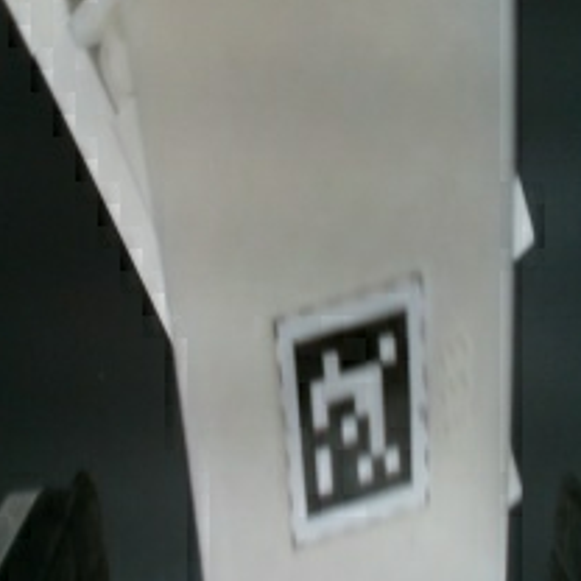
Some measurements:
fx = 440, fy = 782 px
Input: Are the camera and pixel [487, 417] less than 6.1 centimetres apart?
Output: no
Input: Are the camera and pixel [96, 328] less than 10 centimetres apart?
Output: no
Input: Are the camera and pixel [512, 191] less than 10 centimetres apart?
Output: no
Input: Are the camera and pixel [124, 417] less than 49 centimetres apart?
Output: yes
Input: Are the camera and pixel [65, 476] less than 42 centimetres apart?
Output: yes
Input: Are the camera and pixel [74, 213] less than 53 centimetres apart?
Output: yes
